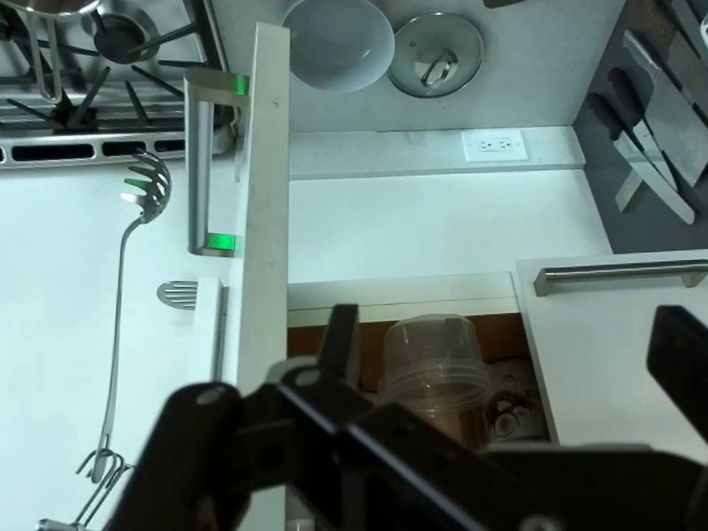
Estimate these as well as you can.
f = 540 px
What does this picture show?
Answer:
It shows a black gripper in front of a white kitchen area with an open storage space, a stove, knives and metal utensils.
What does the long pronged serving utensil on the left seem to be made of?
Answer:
It seems to be made of shiny metal.
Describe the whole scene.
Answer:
A mostly white kitchen area is seen past a black gripper, with a stove at the upper left and several knives against a dark panel at the upper right. A white door or panel with a metal handle stands open near the middle, and clear plastic containers sit in the storage space beside it. A bowl, a round lid and a power outlet are near the top, and metal utensils are on the left.
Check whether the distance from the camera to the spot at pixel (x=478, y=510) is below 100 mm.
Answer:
yep
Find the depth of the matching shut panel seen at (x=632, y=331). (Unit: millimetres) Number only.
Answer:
521
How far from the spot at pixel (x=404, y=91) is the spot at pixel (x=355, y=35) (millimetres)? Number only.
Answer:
145
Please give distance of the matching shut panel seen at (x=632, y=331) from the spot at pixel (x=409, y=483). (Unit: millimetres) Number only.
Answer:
519
